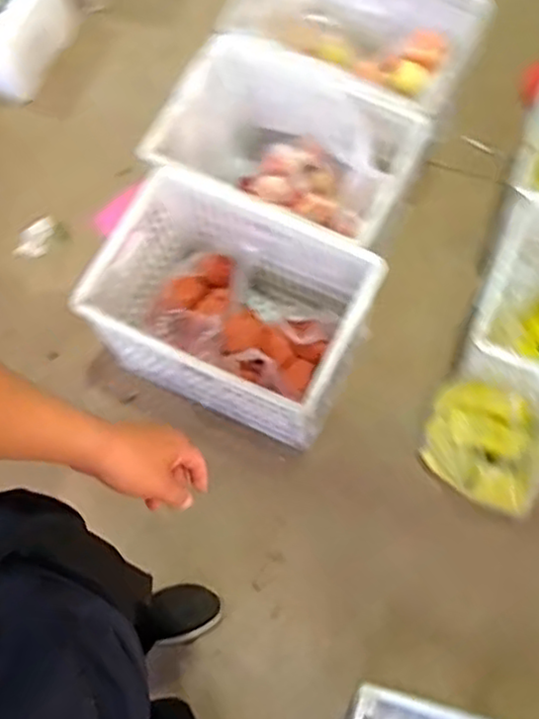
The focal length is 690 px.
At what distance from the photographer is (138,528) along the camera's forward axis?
133.5cm

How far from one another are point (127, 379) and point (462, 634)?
864mm

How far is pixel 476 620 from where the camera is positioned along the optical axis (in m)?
1.30

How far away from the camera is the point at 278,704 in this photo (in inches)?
50.73

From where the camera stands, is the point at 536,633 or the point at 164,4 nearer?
the point at 536,633

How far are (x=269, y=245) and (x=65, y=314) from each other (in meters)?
0.48

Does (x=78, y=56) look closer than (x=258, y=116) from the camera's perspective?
No

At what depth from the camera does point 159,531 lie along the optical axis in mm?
1347

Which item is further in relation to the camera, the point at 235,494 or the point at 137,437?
the point at 235,494

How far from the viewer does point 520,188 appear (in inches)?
51.64

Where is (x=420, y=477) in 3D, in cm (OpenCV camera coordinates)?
(31.0, 24.2, 138.1)

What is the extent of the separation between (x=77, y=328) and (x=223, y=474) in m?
0.45

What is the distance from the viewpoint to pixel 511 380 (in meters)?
1.23

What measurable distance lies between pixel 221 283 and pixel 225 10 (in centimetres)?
59.3

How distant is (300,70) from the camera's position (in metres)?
1.46

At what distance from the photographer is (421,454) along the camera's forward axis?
1354 mm

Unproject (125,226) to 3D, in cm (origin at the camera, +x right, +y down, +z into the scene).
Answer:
(-26.7, -24.4, 134.6)

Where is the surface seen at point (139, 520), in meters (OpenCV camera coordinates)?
(-0.249, 0.315, 1.339)

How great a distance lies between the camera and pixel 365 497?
4.551ft

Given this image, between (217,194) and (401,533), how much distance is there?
0.76 meters

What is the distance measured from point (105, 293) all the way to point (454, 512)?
817mm

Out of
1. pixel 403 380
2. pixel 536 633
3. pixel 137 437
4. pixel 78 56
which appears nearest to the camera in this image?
pixel 137 437

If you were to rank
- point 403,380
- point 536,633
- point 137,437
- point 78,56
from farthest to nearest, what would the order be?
point 78,56 > point 403,380 > point 536,633 > point 137,437
